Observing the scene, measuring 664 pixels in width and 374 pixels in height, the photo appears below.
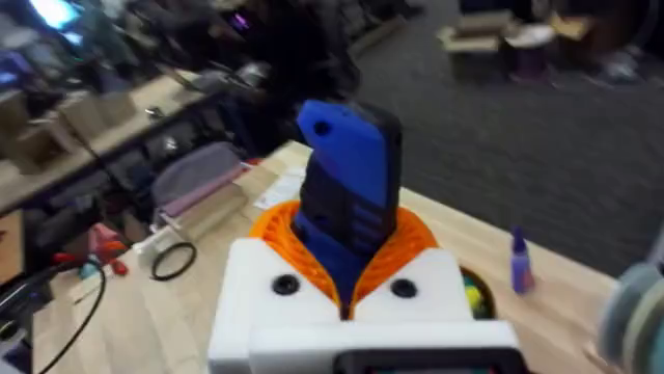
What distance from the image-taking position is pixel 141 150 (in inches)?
121.75

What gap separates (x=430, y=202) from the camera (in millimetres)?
770

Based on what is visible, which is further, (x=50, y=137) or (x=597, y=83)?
(x=597, y=83)

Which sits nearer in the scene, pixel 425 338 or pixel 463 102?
pixel 425 338

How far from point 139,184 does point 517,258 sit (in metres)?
2.651

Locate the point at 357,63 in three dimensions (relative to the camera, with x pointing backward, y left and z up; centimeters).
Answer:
(-411.0, -22.7, 127.6)

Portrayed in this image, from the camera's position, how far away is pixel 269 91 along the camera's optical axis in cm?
250.4

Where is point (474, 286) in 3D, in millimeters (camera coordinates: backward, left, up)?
(-474, -173, -130)

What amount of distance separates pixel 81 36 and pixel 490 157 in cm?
460.1

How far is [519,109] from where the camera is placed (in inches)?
99.34

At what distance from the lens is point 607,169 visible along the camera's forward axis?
1876mm

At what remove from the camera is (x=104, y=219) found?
223.5 centimetres

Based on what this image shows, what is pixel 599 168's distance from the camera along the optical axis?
1.898 metres

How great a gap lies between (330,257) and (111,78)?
5216 millimetres

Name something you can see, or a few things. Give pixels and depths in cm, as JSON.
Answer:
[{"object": "chunky bright-blue powered screwdriver", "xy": [348, 192], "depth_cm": 15.3}]

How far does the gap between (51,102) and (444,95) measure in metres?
3.705

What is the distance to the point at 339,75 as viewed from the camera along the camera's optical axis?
2313mm
